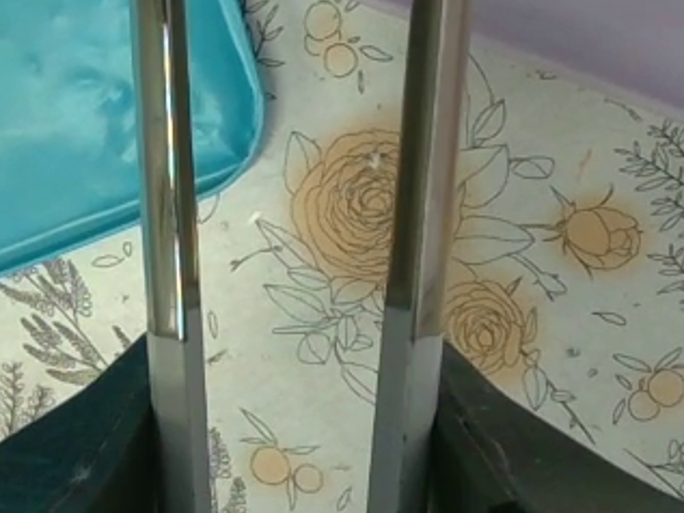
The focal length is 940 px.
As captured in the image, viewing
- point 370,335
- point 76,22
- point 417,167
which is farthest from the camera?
point 370,335

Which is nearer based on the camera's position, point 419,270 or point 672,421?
point 419,270

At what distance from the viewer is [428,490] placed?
107 millimetres

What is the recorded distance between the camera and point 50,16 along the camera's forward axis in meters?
0.225

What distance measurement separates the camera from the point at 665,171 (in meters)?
0.233

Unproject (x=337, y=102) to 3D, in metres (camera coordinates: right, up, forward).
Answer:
(-0.001, 0.039, 0.232)

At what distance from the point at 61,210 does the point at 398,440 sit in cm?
15.9

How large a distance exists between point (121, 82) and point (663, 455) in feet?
0.559

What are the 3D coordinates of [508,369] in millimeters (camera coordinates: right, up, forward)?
(43, -29, 247)

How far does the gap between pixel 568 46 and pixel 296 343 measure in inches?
3.99

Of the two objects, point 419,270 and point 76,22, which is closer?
point 419,270

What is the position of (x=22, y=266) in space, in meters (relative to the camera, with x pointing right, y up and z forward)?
(-0.082, -0.002, 0.234)

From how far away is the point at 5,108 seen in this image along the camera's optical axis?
231 millimetres

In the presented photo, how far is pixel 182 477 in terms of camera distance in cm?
10.8

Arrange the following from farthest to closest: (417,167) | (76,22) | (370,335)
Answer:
(370,335), (76,22), (417,167)

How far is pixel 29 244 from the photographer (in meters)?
0.241

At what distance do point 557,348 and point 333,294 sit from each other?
2.35 inches

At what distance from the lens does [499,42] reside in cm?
21.7

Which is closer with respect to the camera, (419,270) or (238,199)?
(419,270)

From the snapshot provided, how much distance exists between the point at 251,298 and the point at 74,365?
0.053m

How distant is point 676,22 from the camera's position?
221mm

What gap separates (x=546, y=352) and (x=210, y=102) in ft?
0.353

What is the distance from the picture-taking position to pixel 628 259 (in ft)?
0.784
